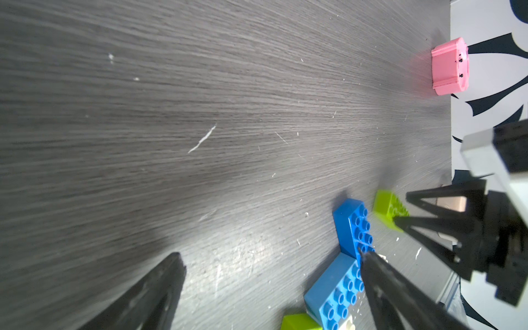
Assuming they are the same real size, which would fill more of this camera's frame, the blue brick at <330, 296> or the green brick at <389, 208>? the blue brick
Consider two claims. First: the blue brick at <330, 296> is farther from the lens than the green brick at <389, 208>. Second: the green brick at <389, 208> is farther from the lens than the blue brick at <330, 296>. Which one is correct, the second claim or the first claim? the second claim
